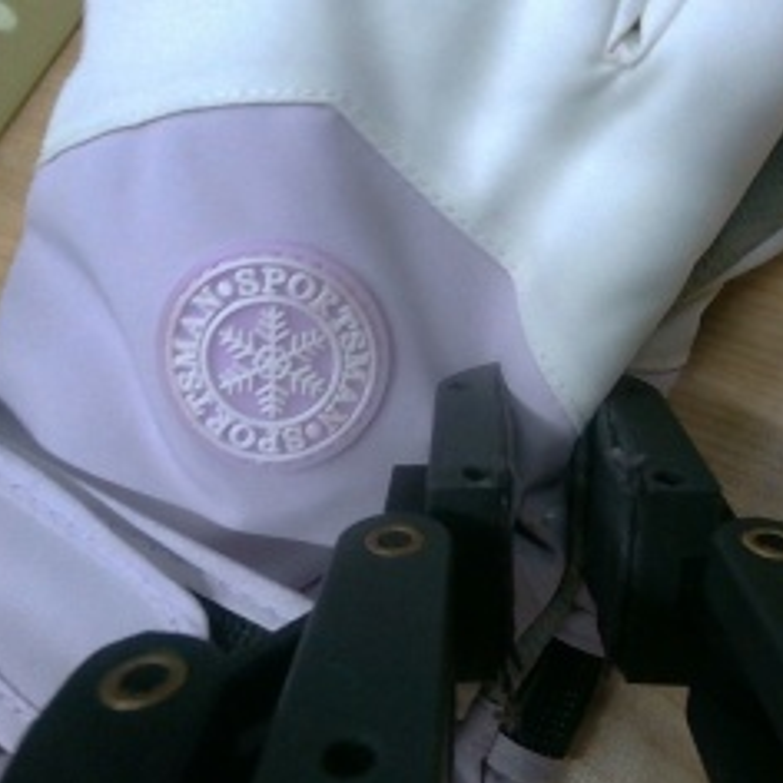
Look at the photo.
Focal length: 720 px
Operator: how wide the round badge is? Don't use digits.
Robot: one inch
